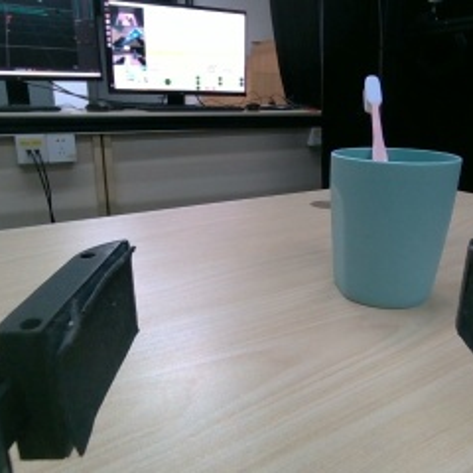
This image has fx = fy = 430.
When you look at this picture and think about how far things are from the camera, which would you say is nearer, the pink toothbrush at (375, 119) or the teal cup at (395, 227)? the teal cup
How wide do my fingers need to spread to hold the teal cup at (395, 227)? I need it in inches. ~3.0 in
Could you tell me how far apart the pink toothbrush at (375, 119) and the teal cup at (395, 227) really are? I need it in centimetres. ~11.5 cm
